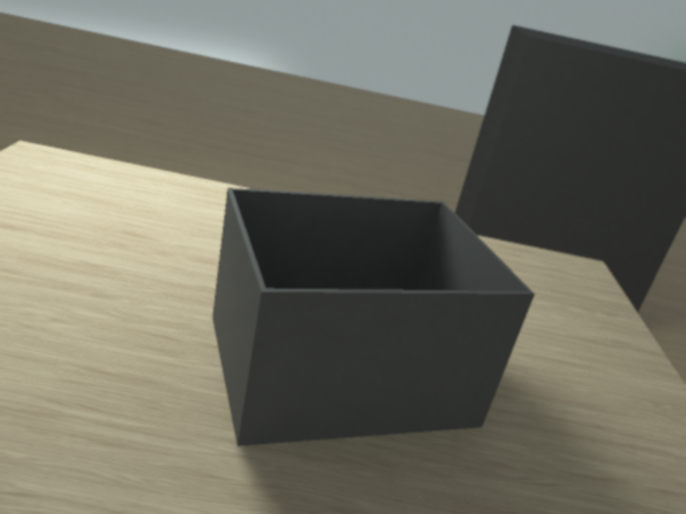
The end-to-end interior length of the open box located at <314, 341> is 26.2 cm.
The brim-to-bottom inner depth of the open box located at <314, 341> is 17.1 cm.
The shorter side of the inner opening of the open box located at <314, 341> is 20.5 cm.
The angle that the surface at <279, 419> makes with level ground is 90°.
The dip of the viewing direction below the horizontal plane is 27°.
